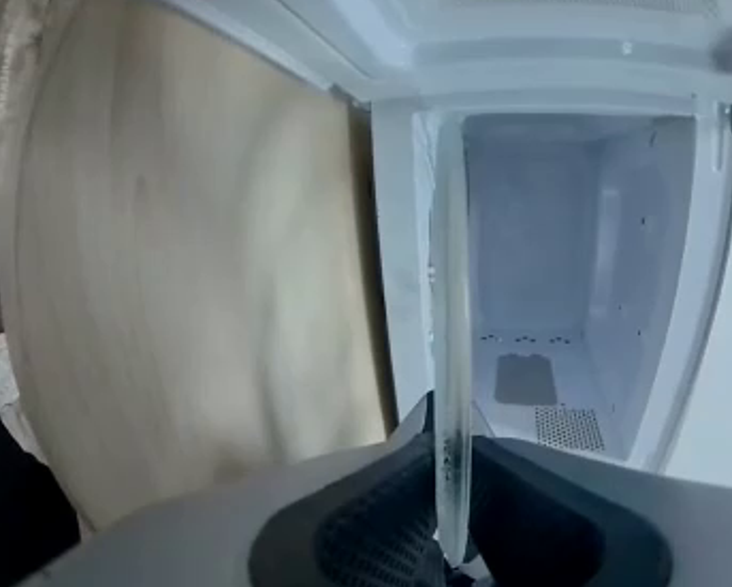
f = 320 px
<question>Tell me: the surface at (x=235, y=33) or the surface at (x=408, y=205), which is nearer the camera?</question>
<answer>The surface at (x=235, y=33)</answer>
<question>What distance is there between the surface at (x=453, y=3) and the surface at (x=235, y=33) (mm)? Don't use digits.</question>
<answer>Eighty-three millimetres</answer>
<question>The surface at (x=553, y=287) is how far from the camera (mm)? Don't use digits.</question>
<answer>Four hundred one millimetres</answer>
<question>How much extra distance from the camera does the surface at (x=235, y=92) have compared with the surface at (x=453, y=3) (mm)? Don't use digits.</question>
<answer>Thirty millimetres</answer>
